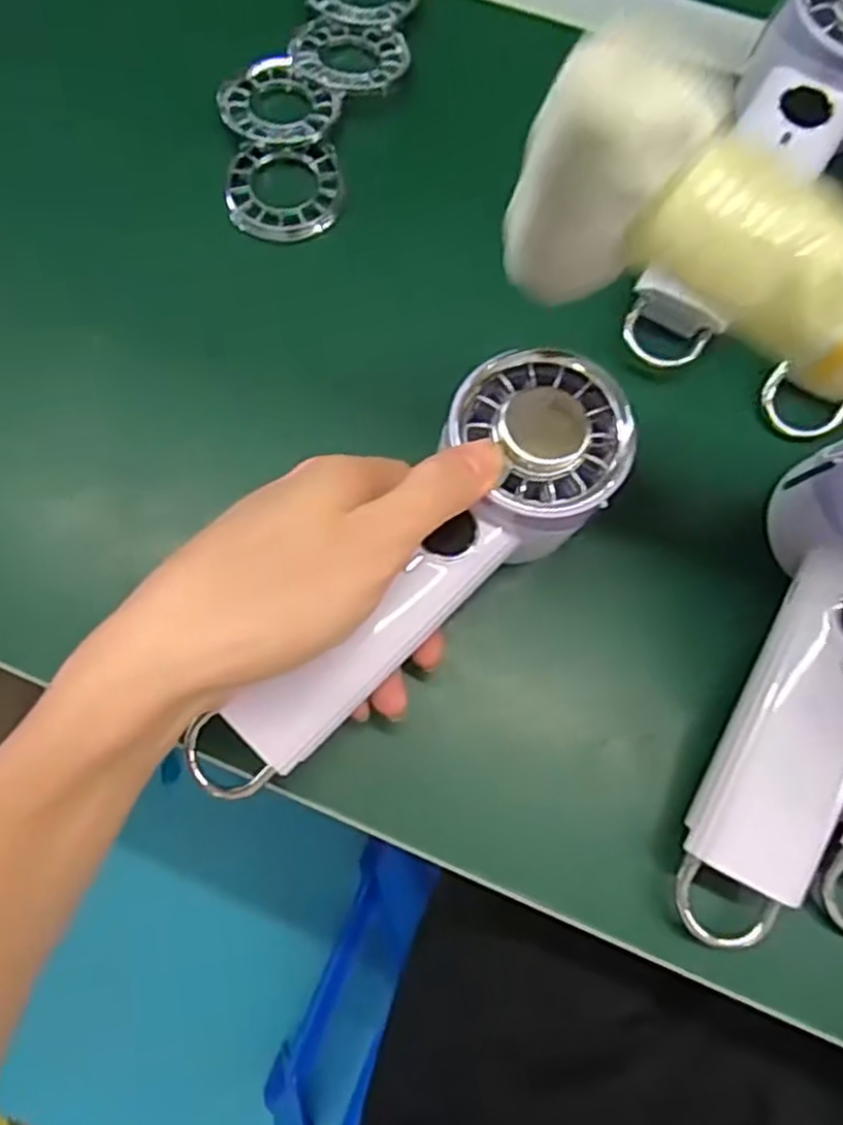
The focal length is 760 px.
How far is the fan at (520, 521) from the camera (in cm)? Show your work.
Endpoints: (605, 371), (196, 783)
Real size: about 20.5 cm
Apparent size = sqrt((605 - 196)^2 + (783 - 371)^2) = 581 px
Distance from the camera = focal length * real size / apparent size = 760 * 20.5 / 581 = 26.8 cm
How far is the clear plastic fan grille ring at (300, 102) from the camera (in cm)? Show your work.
Endpoints: (216, 101), (342, 101)
Real size: about 6.0 cm
Apparent size = 342 - 216 = 126 px
Distance from the camera = focal length * real size / apparent size = 760 * 6.0 / 126 = 36.2 cm
